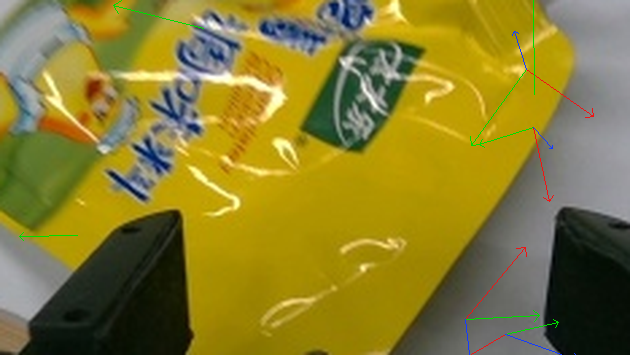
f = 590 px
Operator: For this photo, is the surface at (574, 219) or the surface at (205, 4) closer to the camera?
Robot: The surface at (574, 219).
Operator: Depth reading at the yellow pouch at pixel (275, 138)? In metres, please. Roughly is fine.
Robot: 0.15 metres.
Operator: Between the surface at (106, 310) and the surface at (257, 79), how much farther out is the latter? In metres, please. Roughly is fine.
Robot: 0.09 metres.
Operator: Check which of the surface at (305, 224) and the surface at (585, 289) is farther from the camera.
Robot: The surface at (305, 224).
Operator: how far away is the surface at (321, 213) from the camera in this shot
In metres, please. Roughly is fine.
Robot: 0.14 metres.
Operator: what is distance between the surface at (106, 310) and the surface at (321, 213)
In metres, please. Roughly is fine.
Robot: 0.08 metres.
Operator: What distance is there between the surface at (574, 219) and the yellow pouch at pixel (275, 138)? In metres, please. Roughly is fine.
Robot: 0.08 metres.
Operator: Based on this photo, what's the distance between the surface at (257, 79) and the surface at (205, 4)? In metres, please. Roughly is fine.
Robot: 0.03 metres.
